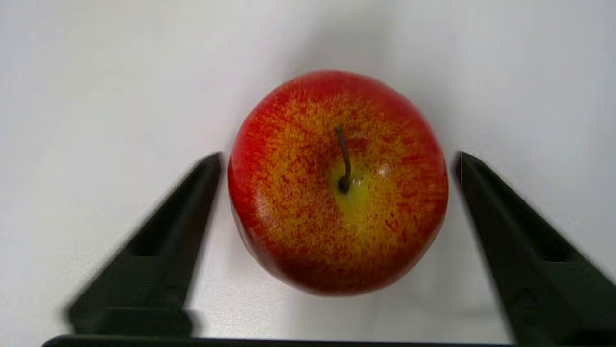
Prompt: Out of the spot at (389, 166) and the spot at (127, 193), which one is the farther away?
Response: The spot at (127, 193).

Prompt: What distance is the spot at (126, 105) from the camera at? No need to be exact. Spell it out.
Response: Sixteen centimetres.

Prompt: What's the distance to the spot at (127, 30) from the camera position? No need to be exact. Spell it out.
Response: Seventeen centimetres.

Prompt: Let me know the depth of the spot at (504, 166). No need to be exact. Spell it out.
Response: Nineteen centimetres.

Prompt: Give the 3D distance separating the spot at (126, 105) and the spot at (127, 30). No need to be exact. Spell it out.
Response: Five centimetres.

